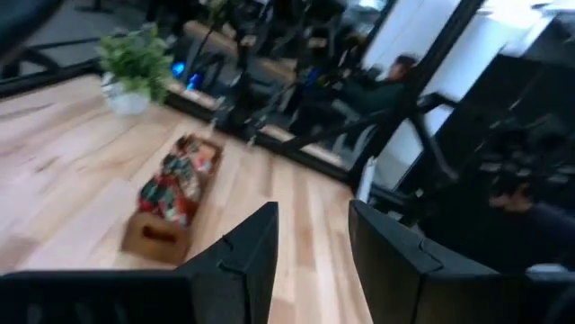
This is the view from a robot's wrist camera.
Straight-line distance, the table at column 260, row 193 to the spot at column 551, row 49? 8.2 ft.
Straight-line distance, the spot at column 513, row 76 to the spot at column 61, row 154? 8.5 ft.
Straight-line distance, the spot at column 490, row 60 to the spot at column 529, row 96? 2.6 ft.
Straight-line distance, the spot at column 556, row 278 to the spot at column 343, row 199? 2.4 ft.
